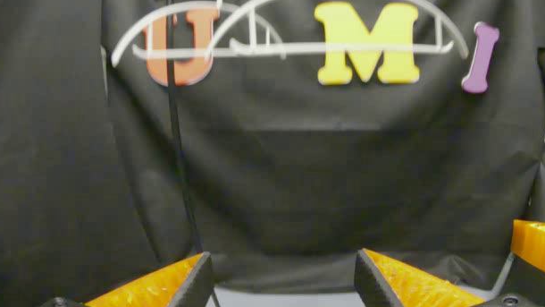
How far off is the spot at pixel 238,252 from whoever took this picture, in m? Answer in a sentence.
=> The estimated depth of the spot at pixel 238,252 from the camera is 1.163 m.
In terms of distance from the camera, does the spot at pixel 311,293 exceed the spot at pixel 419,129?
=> Yes
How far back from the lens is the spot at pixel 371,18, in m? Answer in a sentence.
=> Along the camera's viewing axis, the spot at pixel 371,18 is 0.707 m out.
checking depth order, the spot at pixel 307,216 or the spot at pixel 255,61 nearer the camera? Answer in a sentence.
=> Out of the spot at pixel 307,216 and the spot at pixel 255,61, closest to the camera is the spot at pixel 255,61.
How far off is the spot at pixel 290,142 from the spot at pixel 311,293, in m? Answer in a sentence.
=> Measured in 3D, the distance from the spot at pixel 311,293 to the spot at pixel 290,142 is 0.884 m.
